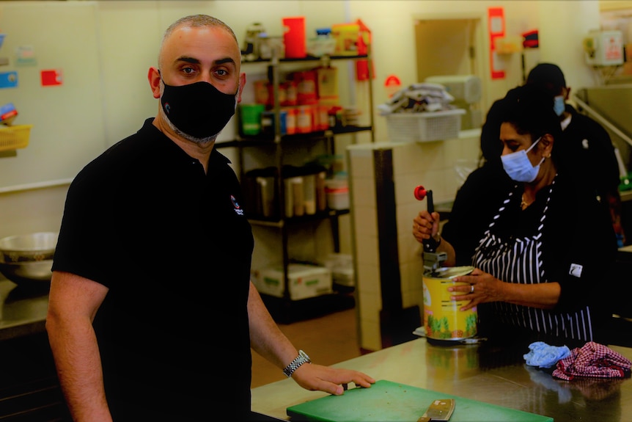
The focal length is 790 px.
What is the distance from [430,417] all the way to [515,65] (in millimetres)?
6572

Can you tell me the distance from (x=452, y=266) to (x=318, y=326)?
3.32 m

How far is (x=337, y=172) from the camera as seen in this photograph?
21.7 ft

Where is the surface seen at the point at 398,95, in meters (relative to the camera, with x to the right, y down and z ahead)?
(0.51, -0.72, 4.94)

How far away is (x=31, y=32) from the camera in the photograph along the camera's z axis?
4992mm

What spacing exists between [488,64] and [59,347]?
660cm

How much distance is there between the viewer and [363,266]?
477cm

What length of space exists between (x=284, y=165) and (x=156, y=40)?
4.61 feet

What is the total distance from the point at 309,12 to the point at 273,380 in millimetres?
3215

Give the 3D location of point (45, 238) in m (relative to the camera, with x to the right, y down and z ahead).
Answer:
(-1.25, 0.13, 3.68)

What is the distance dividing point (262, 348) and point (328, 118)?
4.50 m

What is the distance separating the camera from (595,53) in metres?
7.80

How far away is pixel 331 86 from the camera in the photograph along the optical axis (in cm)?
648

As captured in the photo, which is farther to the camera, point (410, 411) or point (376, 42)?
point (376, 42)

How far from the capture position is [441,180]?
492cm

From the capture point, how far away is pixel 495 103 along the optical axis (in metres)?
2.72

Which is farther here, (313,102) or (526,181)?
(313,102)

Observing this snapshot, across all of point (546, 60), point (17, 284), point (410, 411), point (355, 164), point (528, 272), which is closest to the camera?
point (410, 411)

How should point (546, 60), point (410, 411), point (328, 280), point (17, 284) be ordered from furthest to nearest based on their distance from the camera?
point (546, 60), point (328, 280), point (17, 284), point (410, 411)

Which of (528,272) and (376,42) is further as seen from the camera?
(376,42)

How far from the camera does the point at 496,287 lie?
222 cm

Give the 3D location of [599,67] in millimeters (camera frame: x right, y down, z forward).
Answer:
(2864, -1452, 8031)

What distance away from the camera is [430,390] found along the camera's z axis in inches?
75.5
